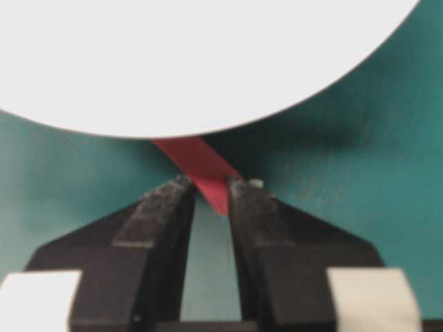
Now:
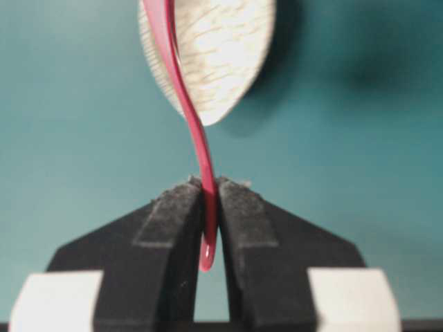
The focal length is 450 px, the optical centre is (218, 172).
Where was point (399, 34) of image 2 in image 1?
[92, 184]
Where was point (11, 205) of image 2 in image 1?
out of view
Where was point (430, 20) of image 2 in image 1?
[131, 173]
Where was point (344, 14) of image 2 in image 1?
[18, 148]
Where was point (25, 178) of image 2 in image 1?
out of view
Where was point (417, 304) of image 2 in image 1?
out of view
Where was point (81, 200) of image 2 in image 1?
out of view
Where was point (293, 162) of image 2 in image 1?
out of view
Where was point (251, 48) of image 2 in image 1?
out of view
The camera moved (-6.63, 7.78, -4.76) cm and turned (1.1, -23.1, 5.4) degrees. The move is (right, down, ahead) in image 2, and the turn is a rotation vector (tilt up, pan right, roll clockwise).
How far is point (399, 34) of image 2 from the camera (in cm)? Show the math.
In image 1: (92, 184)
Lens distortion: small
Corrected for the turn = (92, 184) rotated by (-1.1, 23.1, -5.4) degrees = (279, 195)
Parallax in y = 195 − 34 = 161 px
Pixels from centre = 195 − 172 = 23 px
Depth = (focal length × move down − pixels from centre × move ahead) ÷ parallax = (450 × 7.78 − 23 × (-4.76)) ÷ 161 = (3501 − (-109.48)) ÷ 161 = 3610.48 ÷ 161 = 22.4 cm
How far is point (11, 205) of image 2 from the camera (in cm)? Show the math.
In image 1: out of view, so can't triangulate
Estimated depth ≈ 27.4 cm
